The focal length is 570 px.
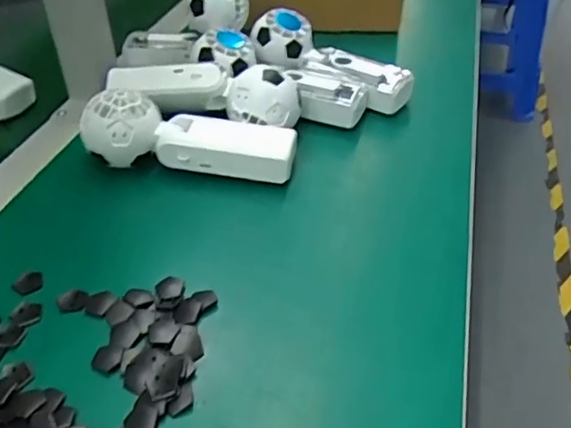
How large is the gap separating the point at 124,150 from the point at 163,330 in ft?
0.55

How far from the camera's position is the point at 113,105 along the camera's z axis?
1.459 ft

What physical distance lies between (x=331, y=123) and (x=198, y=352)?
265mm

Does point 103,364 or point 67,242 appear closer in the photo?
point 103,364

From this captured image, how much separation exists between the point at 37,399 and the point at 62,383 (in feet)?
0.05

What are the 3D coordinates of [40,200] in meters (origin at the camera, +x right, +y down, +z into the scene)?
(-0.203, -0.011, 0.474)

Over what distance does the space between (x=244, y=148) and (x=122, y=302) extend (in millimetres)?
155

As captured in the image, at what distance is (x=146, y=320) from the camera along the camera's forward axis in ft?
1.16

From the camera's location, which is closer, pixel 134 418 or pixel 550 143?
pixel 134 418

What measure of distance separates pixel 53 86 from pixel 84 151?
139 millimetres

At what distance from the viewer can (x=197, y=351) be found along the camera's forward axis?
0.34 meters

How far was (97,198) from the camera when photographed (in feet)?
1.58

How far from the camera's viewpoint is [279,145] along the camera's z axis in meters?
0.45

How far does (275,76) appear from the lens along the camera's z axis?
0.47 m

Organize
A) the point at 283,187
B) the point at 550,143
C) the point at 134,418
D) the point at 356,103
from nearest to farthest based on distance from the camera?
1. the point at 134,418
2. the point at 283,187
3. the point at 356,103
4. the point at 550,143

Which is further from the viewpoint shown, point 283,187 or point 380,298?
point 380,298

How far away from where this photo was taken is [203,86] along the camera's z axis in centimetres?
49.1

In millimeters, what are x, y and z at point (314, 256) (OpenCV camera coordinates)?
(26, 38, 504)

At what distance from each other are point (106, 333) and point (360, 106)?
308mm

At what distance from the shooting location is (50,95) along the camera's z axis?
56.9cm

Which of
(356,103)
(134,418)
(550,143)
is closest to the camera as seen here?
(134,418)

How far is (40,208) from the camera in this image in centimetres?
47.6

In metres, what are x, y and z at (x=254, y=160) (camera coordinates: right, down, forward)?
(-0.025, -0.041, 0.445)
